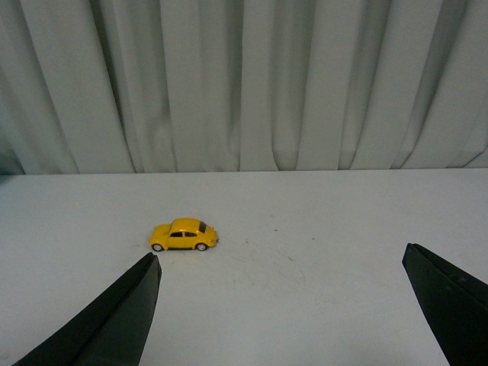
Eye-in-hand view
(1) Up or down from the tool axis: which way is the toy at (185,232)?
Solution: Shift down.
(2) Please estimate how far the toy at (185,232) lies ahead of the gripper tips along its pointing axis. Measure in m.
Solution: Roughly 0.270 m.
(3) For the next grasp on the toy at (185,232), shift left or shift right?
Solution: Left for the toy at (185,232).
